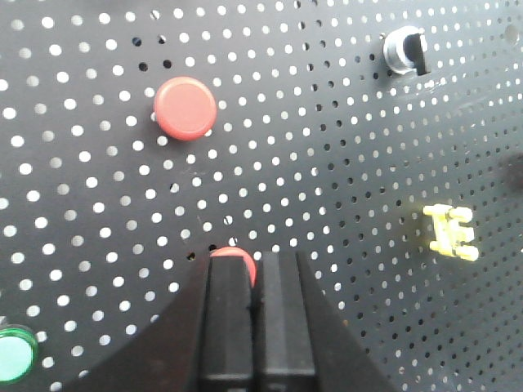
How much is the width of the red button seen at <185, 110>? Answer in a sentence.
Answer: Side to side, the width of the red button seen at <185, 110> is about 1.6 in.
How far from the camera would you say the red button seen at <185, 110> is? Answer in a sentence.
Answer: The red button seen at <185, 110> lies at roughly 9.9 in from the camera.
